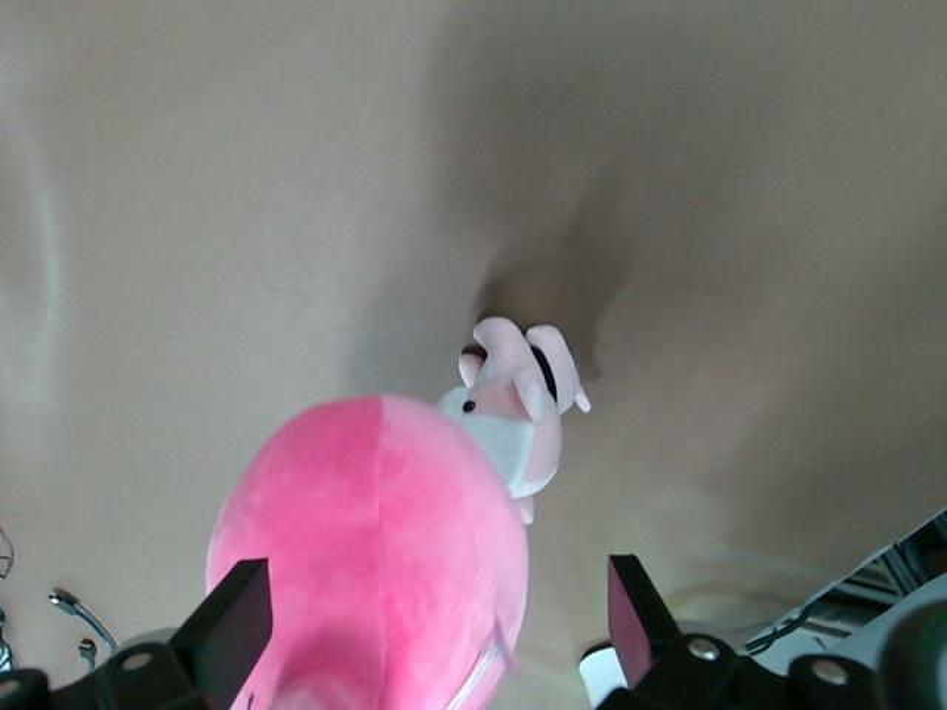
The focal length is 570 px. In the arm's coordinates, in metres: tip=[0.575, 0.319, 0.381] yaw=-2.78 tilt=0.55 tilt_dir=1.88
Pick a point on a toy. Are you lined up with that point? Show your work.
Toy: pixel (372, 562)
Spot straight below the gripper: (473, 143)
Error right in the image ≈ -0.022 m
Error up in the image ≈ -0.012 m
Image right, in the arm's axes = (cos(yaw), sin(yaw)) = (cos(-2.78), sin(-2.78)) = (-0.935, -0.354)
Image up, in the arm's axes = (-sin(yaw), cos(yaw)) = (0.354, -0.935)
Move = error right × image right + error up × image up = -0.022 × (-0.935, -0.354) + (-0.012) × (0.354, -0.935) = (0.016, 0.019) m
Goal = tip + move = (0.575, 0.319) + (0.016, 0.019) = (0.591, 0.338) m
Length of the move = √(0.016² + 0.019²) = 0.025 m
Lined up (within 0.02 m)? 0.025 ≥ 0.02, so no
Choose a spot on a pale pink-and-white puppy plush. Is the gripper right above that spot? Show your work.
Pale pink-and-white puppy plush: pixel (518, 401)
Spot straight below the gripper: (473, 143)
Error right in the image ≈ 0.039 m
Error up in the image ≈ -0.163 m
Image right, in the arm's axes = (cos(yaw), sin(yaw)) = (cos(-2.78), sin(-2.78)) = (-0.935, -0.354)
Image up, in the arm's axes = (-sin(yaw), cos(yaw)) = (0.354, -0.935)
Move = error right × image right + error up × image up = 0.039 × (-0.935, -0.354) + (-0.163) × (0.354, -0.935) = (-0.094, 0.139) m
Goal = tip + move = (0.575, 0.319) + (-0.094, 0.139) = (0.481, 0.458) m
Length of the move = √((-0.094)² + 0.139²) = 0.168 m
Lined up (within 0.02 m)? 0.168 ≥ 0.02, so no
